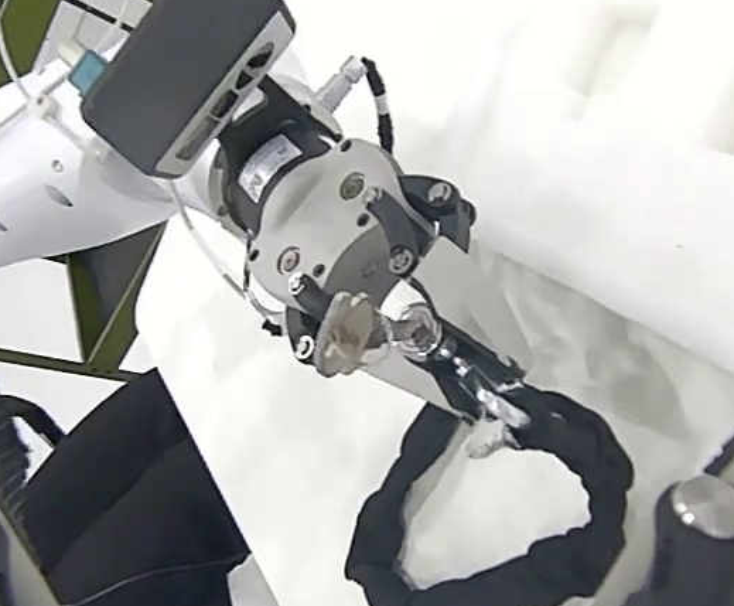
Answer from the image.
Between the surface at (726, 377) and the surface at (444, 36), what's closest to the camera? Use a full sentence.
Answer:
Of the surface at (726, 377) and the surface at (444, 36), the camera is closer to the surface at (726, 377).
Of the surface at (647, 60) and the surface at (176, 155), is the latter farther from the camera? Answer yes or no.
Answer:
No.
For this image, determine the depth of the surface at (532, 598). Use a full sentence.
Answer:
From the lens, the surface at (532, 598) is about 0.311 meters away.
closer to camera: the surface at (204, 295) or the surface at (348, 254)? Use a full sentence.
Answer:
In the comparison between the surface at (204, 295) and the surface at (348, 254), the closer to the camera is the surface at (348, 254).
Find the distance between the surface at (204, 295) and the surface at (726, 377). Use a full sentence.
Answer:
A string stretched from the surface at (204, 295) to the surface at (726, 377) would measure 0.468 meters.
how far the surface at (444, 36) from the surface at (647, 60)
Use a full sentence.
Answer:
The 3D distance between the surface at (444, 36) and the surface at (647, 60) comes to 0.172 meters.
